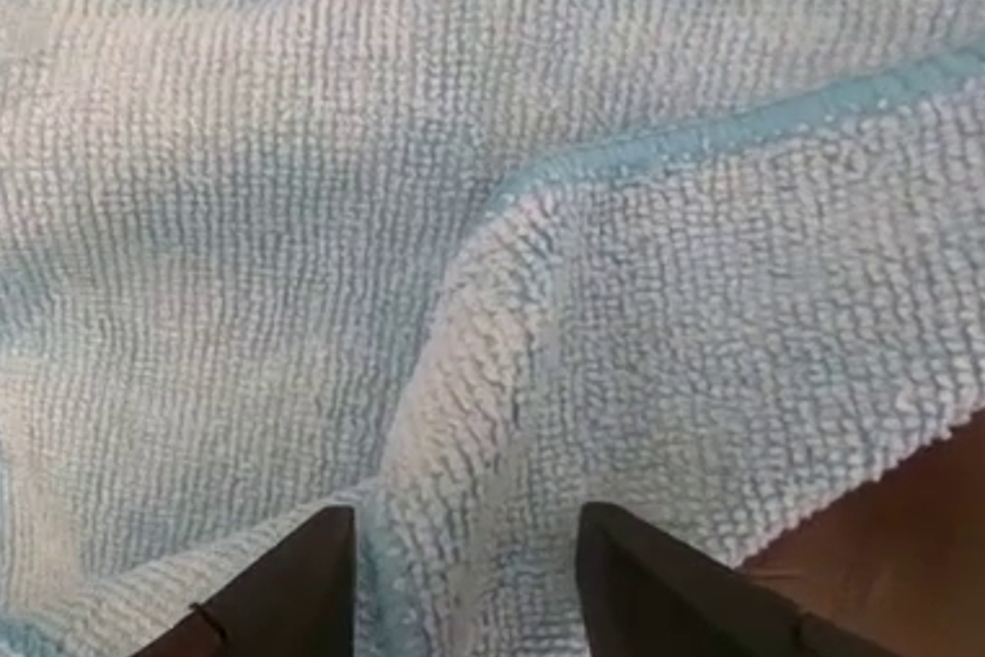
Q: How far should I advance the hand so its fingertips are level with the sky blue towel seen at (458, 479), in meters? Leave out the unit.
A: 0.005
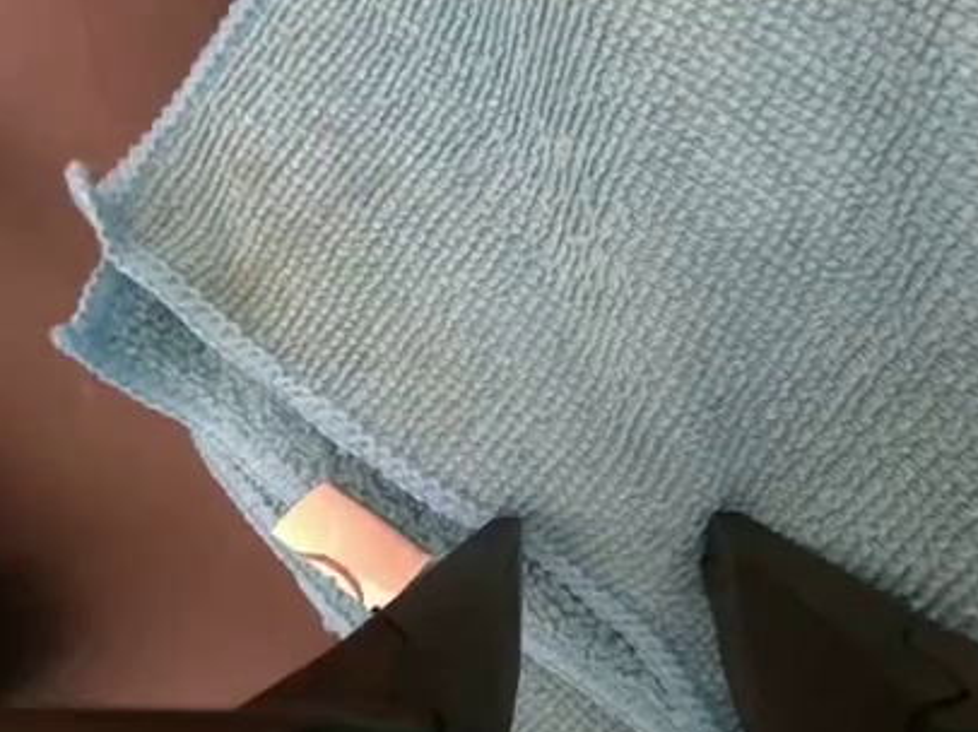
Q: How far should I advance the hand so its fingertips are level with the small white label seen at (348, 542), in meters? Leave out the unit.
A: 0.009
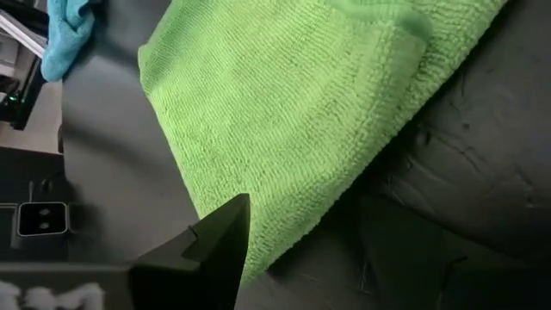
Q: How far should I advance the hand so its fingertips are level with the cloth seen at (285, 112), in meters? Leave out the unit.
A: 0.032
